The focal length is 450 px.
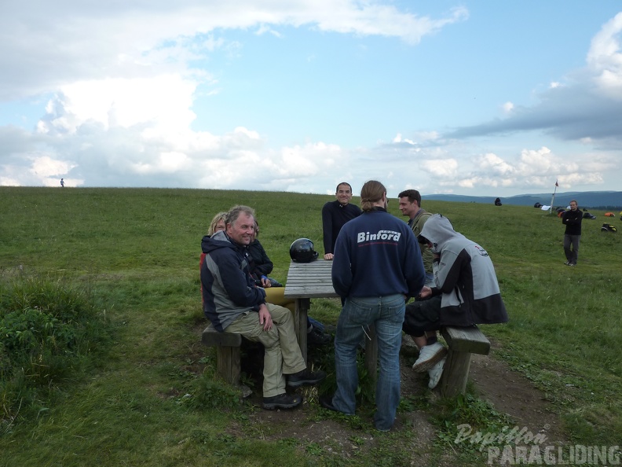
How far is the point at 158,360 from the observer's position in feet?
18.2

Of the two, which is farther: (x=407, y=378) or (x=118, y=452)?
(x=407, y=378)

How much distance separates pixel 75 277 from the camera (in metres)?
10.4

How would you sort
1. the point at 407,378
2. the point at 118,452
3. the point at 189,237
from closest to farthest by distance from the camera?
the point at 118,452 → the point at 407,378 → the point at 189,237

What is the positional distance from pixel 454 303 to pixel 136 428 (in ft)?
11.2

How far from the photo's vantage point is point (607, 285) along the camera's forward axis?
39.2 feet

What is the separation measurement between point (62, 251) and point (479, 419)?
13744 millimetres

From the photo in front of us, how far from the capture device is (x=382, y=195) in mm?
4336

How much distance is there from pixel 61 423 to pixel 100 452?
0.58 m

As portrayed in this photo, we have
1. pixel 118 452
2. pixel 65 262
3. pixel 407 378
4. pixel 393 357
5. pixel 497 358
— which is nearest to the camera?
pixel 118 452

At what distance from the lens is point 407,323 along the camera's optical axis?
17.7 feet

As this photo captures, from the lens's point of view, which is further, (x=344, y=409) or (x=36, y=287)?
(x=36, y=287)

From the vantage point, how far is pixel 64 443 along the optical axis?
3.78 meters

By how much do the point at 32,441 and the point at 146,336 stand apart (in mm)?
2472

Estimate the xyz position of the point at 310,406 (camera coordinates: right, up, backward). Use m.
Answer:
(0.00, -1.82, -4.75)

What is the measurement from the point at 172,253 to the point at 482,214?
23734mm

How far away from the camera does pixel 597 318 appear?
8898 mm

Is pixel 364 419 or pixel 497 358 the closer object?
pixel 364 419

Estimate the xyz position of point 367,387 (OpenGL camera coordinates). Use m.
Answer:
(0.61, -1.67, -4.92)

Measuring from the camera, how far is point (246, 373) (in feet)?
17.6

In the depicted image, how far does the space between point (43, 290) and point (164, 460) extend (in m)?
3.42

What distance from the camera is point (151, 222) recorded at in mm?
21672

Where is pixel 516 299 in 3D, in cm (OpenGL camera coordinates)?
(468, -150, -1029)
